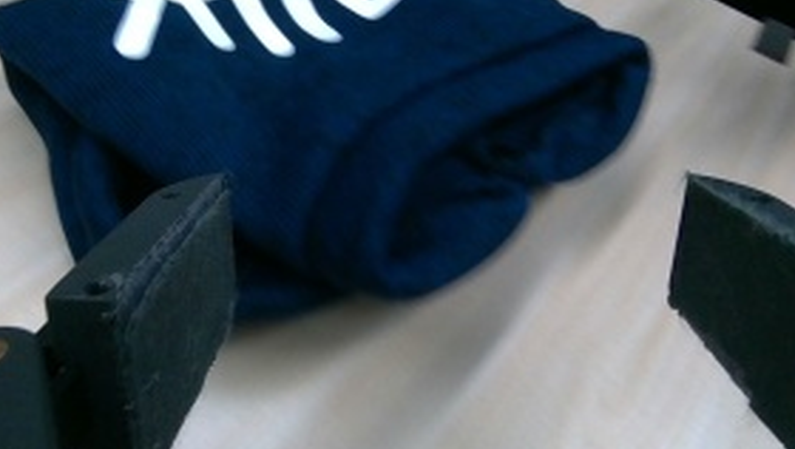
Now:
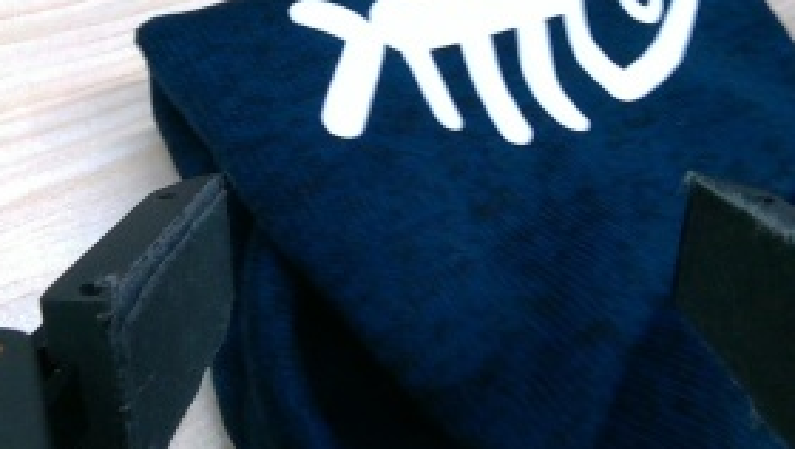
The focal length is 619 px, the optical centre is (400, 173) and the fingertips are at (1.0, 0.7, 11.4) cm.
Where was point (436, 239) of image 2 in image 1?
[206, 109]
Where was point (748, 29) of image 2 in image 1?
out of view
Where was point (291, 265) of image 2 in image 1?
[99, 139]
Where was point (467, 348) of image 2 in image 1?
[226, 167]
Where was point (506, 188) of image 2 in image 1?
[268, 80]
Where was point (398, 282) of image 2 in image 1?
[174, 134]
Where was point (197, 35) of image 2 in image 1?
[18, 10]
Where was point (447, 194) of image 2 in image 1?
[218, 86]
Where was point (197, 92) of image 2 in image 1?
[19, 42]
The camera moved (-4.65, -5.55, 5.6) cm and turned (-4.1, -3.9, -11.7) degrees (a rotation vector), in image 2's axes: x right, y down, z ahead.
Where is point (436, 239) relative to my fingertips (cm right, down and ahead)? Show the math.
In image 1: (206, 109)
Lens distortion: small
Corrected for the turn = (206, 109) rotated by (4.1, 3.9, 11.7) degrees = (270, 32)
Shift in y = 32 - 239 = -207 px
Pixels from centre = 32 - 173 = -141 px
Depth = (focal length · move down - pixels from centre · move ahead) / shift = (619 · (-5.55) - (-141) · 5.6) / (-207) = (-3435.45 - (-789.6)) / (-207) = -2645.85 / (-207) = 12.8 cm
Right of the camera = (x - centre x) · depth / focal length = (436 - 400) · 12.8 / 619 = 0.7 cm
Down from the camera = (y - centre y) · depth / focal length = (239 - 173) · 12.8 / 619 = 1.4 cm
Offset = (right, down, depth) - fingertips = (0.7, 1.4, 12.8) - (1.0, 0.7, 11.4) = (-0.3, 0.7, 1.4) cm
Between the fingers? maybe
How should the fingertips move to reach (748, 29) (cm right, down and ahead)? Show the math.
In image 1: out of view, so can't triangulate
Depth ≈ 21.2 cm
Right of the camera = (x - centre x) · depth / focal length = (748 - 400) · 21.2 / 619 = 11.9 cm
Down from the camera = (y - centre y) · depth / focal length = (29 - 173) · 21.2 / 619 = -4.9 cm
Offset = (right, down, depth) - fingertips = (11.9, -4.9, 21.2) - (1.0, 0.7, 11.4) = (10.9, -5.6, 9.8) cm
Between the fingers? no
